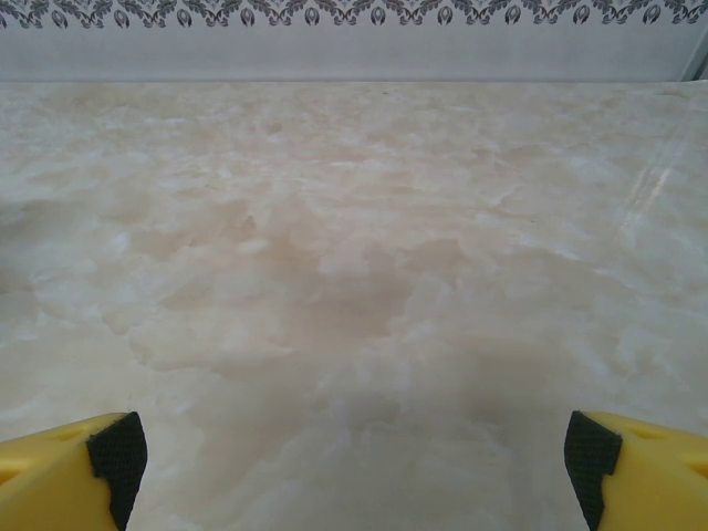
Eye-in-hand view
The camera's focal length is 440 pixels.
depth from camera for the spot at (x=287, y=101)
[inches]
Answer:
Approximately 14.6 inches.
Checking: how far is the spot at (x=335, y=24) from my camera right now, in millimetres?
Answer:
Approximately 385 millimetres.
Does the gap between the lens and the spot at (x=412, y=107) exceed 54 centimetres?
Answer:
No.
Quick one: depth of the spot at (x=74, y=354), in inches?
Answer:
Approximately 8.0 inches.
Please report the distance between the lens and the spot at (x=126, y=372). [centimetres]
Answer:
Approximately 19.7 centimetres.
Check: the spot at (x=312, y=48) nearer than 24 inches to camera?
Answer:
Yes.
